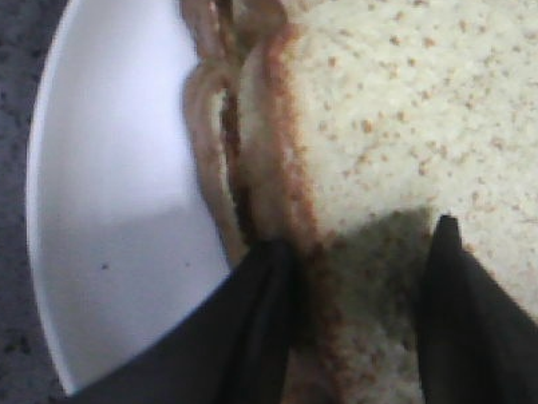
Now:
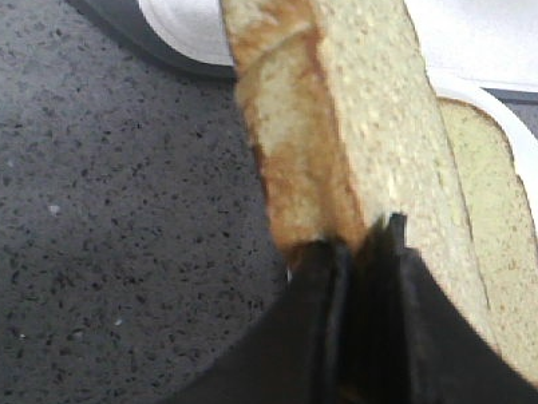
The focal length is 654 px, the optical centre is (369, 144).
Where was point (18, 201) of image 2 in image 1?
out of view
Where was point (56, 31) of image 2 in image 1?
out of view
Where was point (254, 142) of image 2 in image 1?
moved
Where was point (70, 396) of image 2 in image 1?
out of view
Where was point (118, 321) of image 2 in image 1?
out of view
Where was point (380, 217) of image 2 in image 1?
moved
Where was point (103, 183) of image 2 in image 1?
out of view
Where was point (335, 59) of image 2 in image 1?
moved
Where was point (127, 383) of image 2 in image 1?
out of view
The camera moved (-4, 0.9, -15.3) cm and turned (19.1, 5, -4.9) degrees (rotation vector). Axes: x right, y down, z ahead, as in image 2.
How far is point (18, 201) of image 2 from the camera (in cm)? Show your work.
Same point in image 1: out of view, so can't triangulate
Depth: about 21.3 cm
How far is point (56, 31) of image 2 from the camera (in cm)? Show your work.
Same point in image 1: out of view, so can't triangulate
Depth: about 23.5 cm
